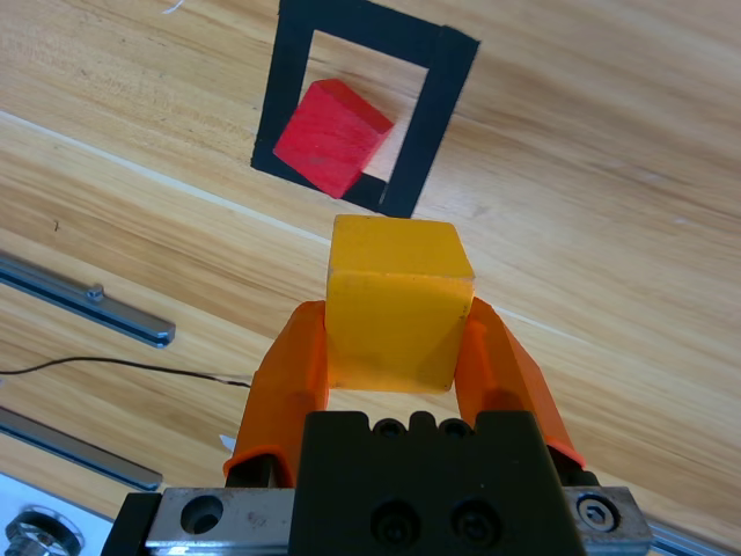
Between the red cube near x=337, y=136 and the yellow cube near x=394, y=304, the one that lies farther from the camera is the red cube.
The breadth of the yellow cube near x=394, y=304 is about 3.9 cm.
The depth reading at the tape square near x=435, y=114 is 23.7 cm.
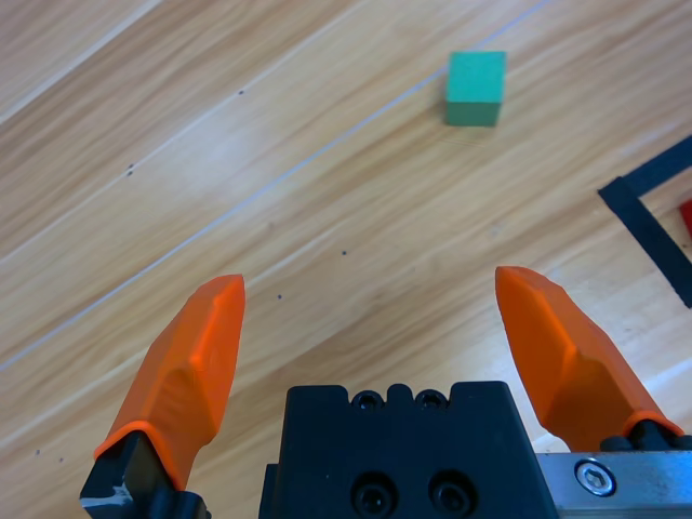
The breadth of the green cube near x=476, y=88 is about 4.1 cm.
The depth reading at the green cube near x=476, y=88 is 30.8 cm.
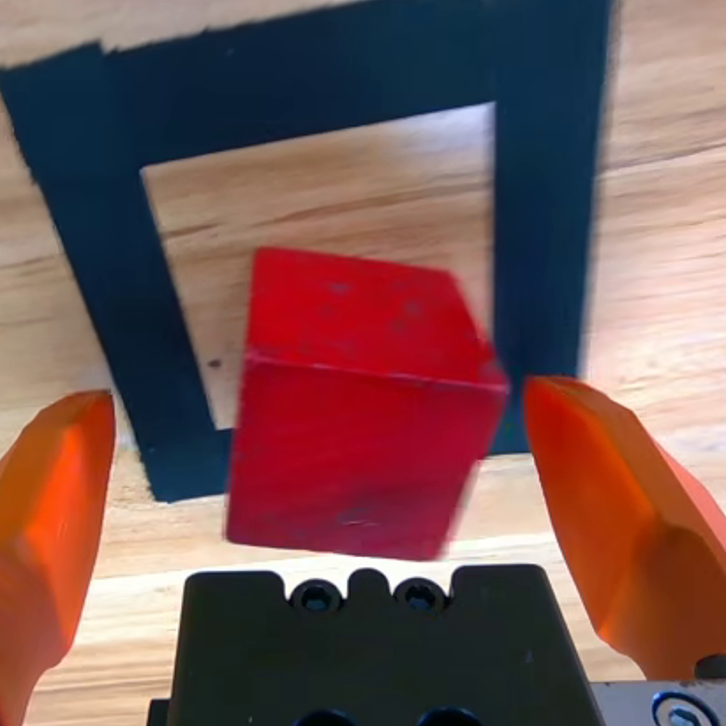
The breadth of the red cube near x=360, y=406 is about 4.0 cm.
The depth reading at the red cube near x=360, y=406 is 10.6 cm.
